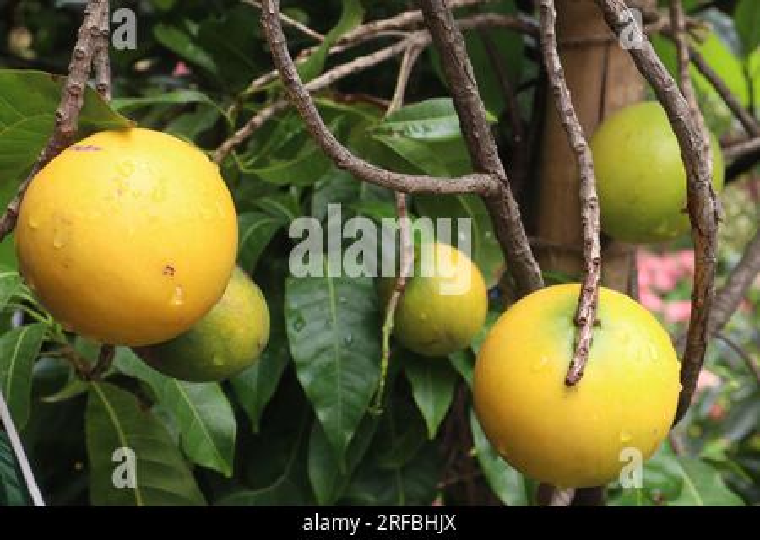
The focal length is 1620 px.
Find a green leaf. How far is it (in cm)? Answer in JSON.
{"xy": [335, 348], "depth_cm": 83.5}
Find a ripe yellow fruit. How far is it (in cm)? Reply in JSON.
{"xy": [127, 237], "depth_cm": 58.5}
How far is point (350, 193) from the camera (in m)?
0.899
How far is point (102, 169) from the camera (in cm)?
59.0
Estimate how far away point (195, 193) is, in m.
0.600
